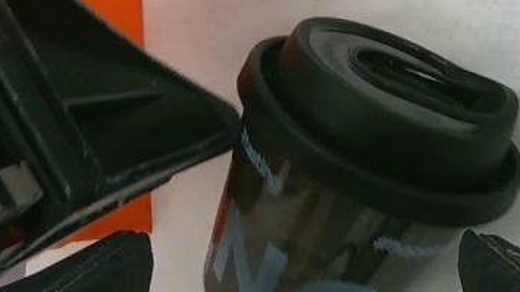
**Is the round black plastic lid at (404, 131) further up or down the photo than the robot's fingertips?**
The round black plastic lid at (404, 131) is further up in the photo.

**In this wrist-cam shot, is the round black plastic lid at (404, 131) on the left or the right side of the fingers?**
Going by the photo, right.

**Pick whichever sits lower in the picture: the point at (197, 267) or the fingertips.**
The point at (197, 267) is lower in the picture.

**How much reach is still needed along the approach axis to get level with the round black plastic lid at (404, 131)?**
0.010 metres from the fingertips.

